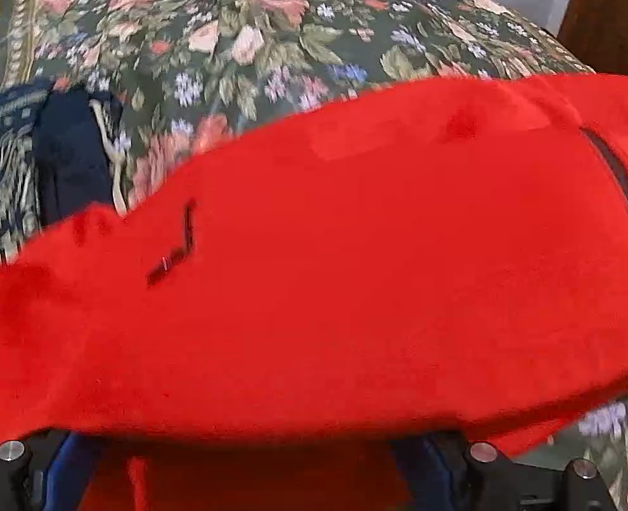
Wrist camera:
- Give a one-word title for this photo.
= Laundry
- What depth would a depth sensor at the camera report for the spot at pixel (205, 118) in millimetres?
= 216
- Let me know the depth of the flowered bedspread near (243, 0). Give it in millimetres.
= 249
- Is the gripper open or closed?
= It looks open
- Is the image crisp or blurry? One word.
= Blurry
